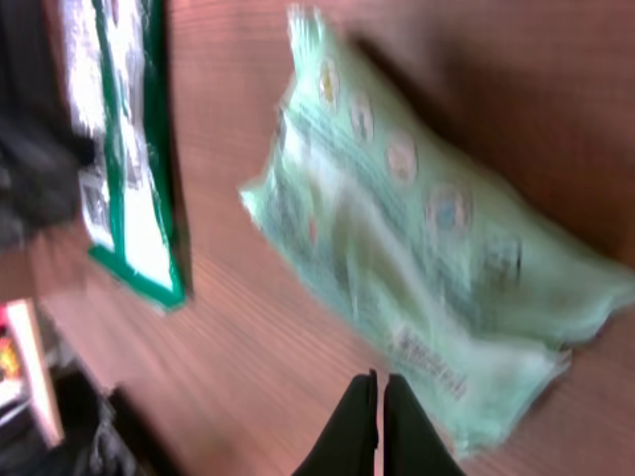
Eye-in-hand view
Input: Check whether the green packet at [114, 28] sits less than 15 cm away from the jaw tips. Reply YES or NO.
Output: NO
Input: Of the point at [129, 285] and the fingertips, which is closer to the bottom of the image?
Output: the fingertips
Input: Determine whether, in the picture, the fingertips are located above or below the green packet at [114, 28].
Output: below
